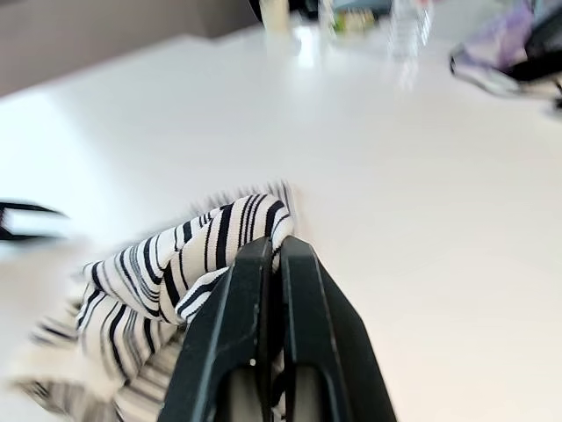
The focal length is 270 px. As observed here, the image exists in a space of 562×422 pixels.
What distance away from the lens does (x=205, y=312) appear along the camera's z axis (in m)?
0.063

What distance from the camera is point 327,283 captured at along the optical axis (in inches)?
2.69

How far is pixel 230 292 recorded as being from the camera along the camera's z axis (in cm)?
6.4
